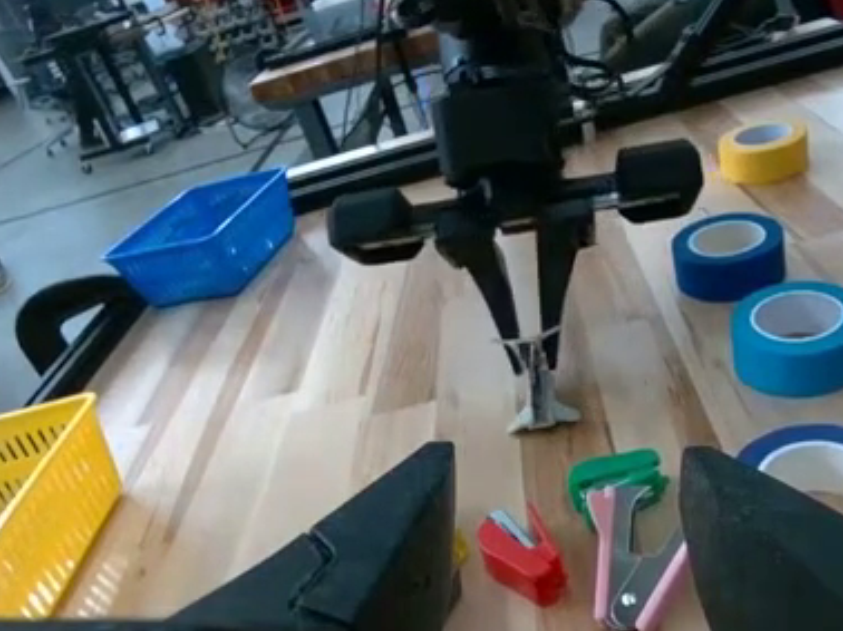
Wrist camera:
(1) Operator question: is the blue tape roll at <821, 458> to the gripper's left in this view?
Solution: no
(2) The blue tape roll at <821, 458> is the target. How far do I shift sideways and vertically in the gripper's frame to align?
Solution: Go 0.106m right and 0.068m down.
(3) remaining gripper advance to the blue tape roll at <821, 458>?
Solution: It's 0.143m.
